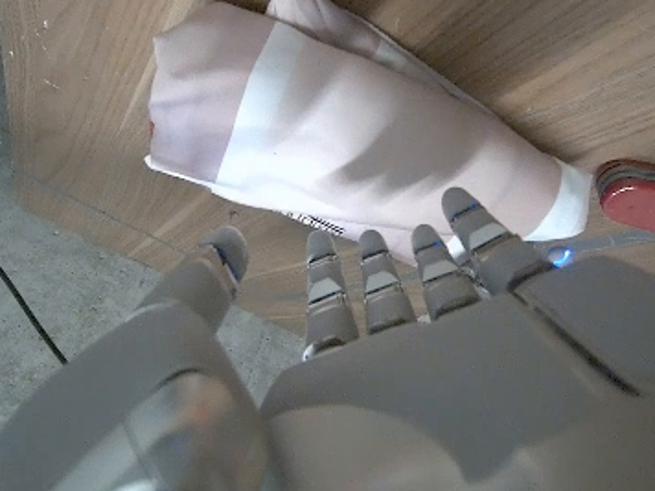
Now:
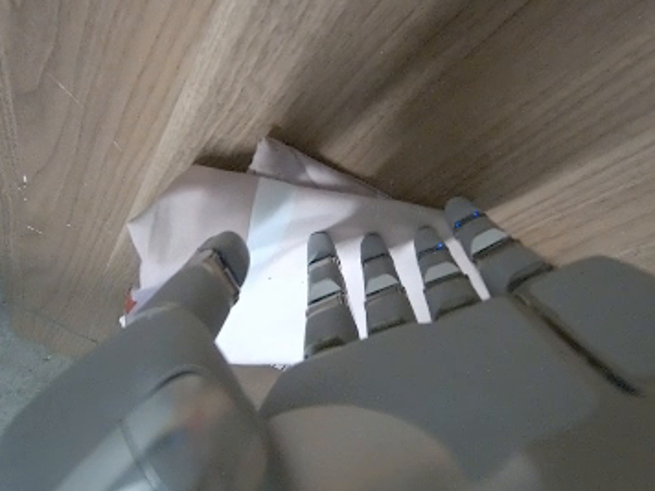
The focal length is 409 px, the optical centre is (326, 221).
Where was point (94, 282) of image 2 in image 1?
[108, 143]
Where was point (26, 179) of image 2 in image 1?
[47, 23]
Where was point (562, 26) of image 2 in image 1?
out of view
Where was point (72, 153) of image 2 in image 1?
out of view
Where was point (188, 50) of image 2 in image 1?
out of view
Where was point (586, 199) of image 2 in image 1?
[563, 36]
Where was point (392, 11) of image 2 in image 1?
out of view
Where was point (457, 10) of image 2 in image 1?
out of view
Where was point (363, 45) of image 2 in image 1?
out of view
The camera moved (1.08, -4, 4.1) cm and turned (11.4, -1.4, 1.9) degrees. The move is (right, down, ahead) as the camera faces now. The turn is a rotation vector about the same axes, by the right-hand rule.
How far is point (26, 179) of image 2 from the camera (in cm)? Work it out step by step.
In image 1: (47, 23)
Lens distortion: small, but non-square pixels can throw off triangulation
Depth by eye ≈ 31.0 cm
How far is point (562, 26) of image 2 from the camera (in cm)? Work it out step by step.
In image 1: out of view, so can't triangulate
Depth by eye ≈ 13.3 cm
